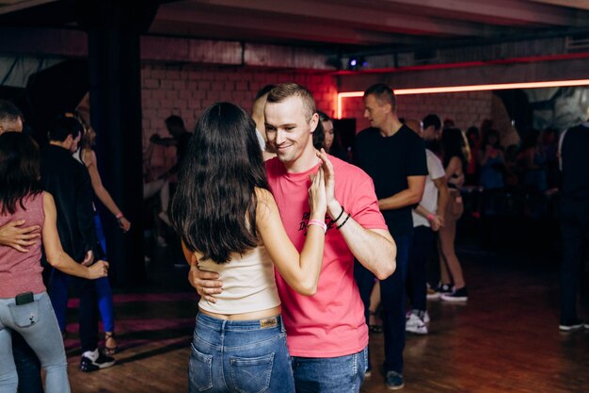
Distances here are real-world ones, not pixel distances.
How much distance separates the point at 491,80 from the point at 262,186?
9388 mm

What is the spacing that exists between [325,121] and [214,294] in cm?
229

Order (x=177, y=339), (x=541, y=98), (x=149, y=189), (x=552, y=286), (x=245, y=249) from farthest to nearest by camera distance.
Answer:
(x=541, y=98) → (x=149, y=189) → (x=552, y=286) → (x=177, y=339) → (x=245, y=249)

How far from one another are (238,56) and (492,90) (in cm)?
386

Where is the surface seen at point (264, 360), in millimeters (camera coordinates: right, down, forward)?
(-80, 444, 2168)

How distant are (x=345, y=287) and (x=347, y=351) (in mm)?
186

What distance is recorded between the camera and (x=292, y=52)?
11.6 meters

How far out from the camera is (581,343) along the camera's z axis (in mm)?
5402

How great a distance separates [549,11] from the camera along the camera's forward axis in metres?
9.05

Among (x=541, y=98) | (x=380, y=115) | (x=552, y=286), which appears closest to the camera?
(x=380, y=115)

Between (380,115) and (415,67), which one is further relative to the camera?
(415,67)

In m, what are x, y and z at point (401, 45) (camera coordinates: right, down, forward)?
(1.50, -2.11, 11.21)

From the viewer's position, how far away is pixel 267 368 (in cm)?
217

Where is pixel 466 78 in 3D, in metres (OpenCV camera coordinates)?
(2.43, -1.67, 11.33)

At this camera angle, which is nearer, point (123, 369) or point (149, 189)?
point (123, 369)

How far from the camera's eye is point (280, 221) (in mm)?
2150

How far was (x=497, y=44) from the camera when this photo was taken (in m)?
10.1

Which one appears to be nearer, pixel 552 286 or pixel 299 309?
pixel 299 309

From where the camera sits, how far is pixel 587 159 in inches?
218

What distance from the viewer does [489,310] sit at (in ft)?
21.1

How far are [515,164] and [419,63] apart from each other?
2239mm

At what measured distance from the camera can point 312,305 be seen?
2.36 m

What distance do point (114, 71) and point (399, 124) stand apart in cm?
385
